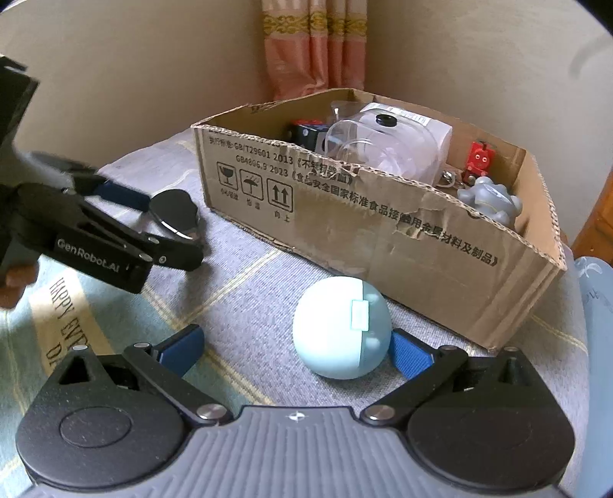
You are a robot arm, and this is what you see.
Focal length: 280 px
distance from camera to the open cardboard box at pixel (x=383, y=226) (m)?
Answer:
0.143
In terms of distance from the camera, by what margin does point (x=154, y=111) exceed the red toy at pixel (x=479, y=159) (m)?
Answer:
0.270
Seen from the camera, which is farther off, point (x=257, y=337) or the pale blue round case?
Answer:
point (x=257, y=337)
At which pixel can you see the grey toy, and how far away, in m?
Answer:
(x=488, y=199), 0.168 meters
